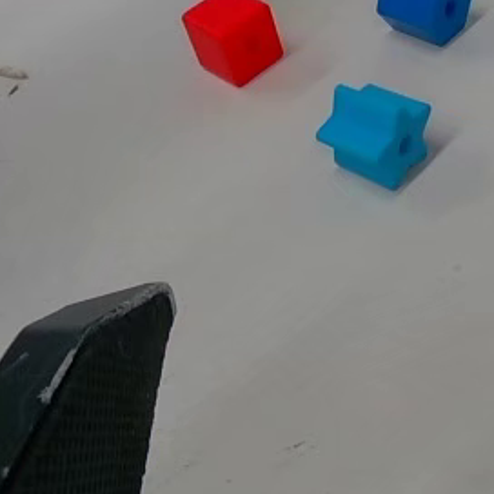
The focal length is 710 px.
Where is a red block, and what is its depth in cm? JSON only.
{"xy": [233, 35], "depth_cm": 29.4}
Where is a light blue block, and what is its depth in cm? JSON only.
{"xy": [375, 128], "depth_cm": 24.3}
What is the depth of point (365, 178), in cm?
25.9
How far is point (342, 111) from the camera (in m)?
0.25
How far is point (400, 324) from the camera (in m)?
0.22
